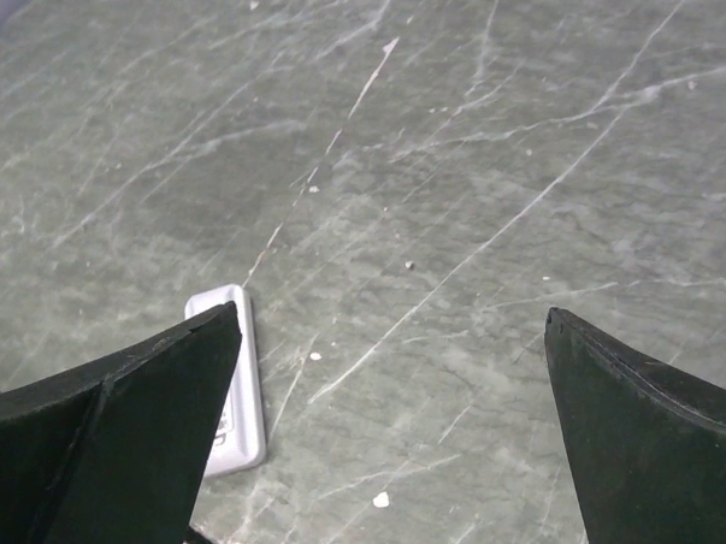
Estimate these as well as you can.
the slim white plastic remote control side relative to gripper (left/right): left
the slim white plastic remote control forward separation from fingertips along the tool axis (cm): 4
